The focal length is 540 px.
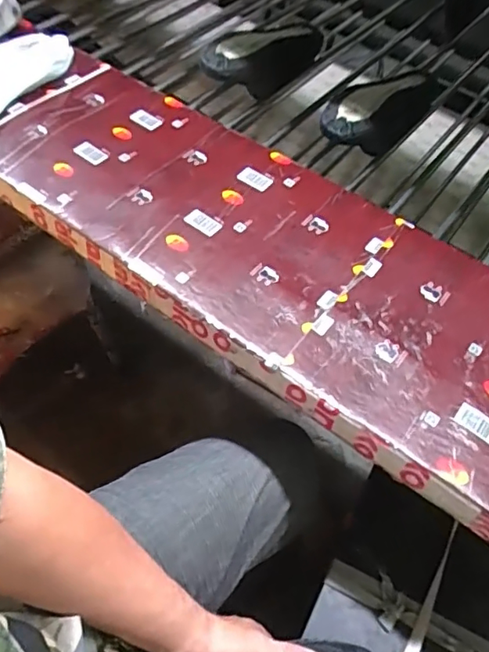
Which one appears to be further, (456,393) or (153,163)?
(153,163)

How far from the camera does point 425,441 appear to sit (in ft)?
1.49

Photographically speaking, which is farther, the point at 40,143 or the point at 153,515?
the point at 40,143

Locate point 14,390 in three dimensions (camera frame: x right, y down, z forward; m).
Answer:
(-0.524, 0.148, 1.219)

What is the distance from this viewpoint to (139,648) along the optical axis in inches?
18.37

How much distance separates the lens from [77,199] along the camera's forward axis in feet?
1.99

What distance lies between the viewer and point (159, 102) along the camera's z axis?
72.0 cm

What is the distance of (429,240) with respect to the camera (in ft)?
1.96

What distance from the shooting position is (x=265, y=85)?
84.3 centimetres

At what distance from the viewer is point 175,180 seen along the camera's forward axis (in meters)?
0.63

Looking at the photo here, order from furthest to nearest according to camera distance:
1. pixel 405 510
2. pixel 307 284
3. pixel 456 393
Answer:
pixel 405 510 > pixel 307 284 > pixel 456 393

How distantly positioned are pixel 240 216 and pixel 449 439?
12.40 inches

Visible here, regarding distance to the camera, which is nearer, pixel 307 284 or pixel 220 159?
pixel 307 284

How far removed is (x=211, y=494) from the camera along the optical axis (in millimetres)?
532

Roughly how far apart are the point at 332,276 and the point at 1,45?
571mm

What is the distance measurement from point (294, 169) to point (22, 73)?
403 millimetres

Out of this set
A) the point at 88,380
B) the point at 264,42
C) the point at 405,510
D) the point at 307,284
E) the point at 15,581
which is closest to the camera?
the point at 15,581

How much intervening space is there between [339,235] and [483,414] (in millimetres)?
238

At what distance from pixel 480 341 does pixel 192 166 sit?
38.0 centimetres

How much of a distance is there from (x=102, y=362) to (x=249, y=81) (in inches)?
28.12

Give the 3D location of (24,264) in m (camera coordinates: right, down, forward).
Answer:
(-0.348, -0.097, 0.847)

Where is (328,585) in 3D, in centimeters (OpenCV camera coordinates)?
(9.1, 28.1, 58.1)

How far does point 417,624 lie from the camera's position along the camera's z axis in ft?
1.82
